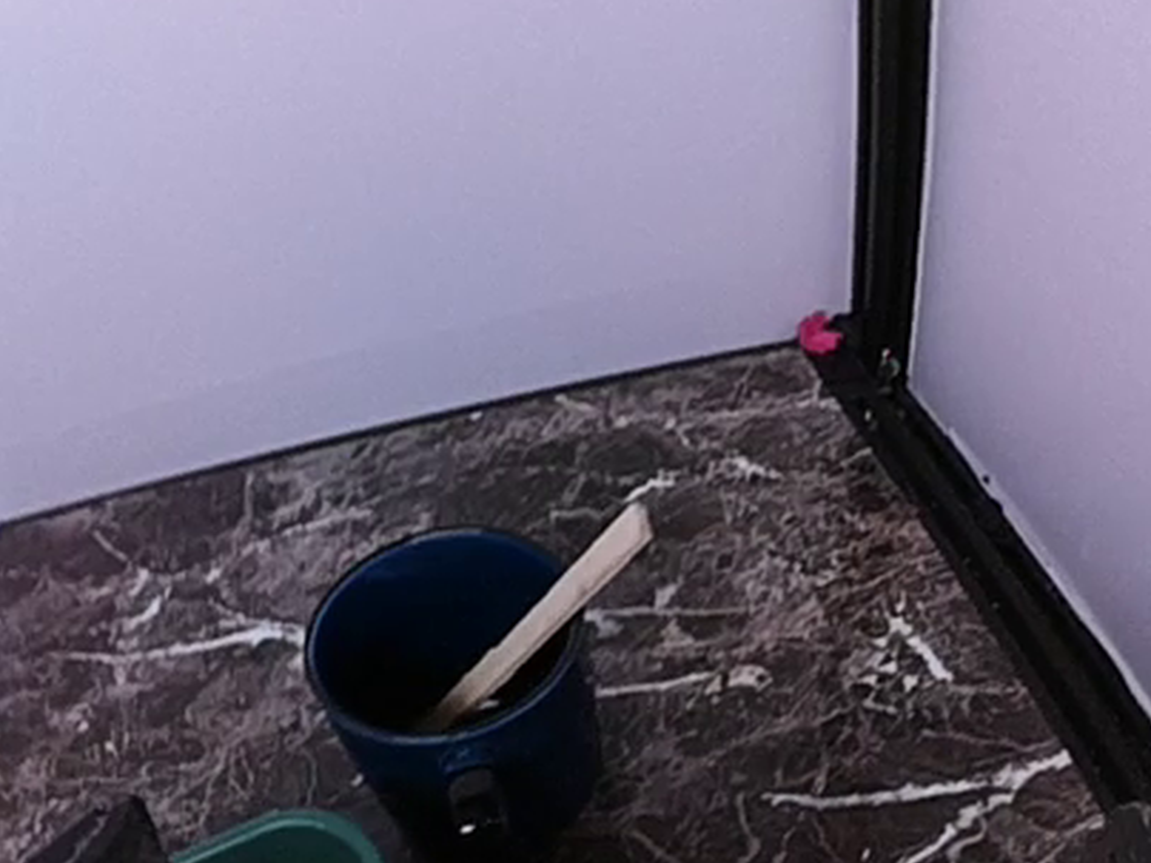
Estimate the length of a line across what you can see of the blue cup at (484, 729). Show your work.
True size ≈ 11.8 cm
Opposite edges: (399, 545), (543, 855)
Apparent size = sqrt((543 - 399)^2 + (855 - 545)^2) = 342 px
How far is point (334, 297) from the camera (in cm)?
50.2
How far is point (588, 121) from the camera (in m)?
0.47
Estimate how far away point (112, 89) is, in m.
0.40
